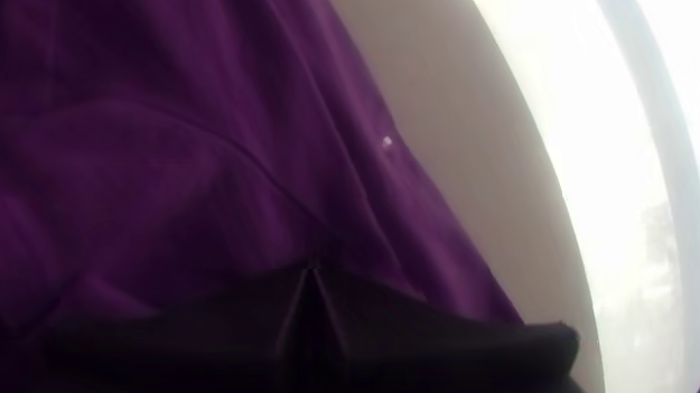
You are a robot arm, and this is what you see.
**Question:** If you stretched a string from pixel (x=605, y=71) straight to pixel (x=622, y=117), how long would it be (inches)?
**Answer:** Approximately 2.5 in.

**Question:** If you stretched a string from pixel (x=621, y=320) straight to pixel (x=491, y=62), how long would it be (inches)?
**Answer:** Approximately 18.6 in.

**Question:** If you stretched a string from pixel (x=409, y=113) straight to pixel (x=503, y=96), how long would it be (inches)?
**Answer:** Approximately 6.1 in.

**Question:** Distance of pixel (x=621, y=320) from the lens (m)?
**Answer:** Somewhere near 0.476 m.

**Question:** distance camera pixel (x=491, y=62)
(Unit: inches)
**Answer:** Its depth is about 12.4 in.

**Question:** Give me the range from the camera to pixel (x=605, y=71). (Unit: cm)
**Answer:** Somewhere near 39.4 cm.

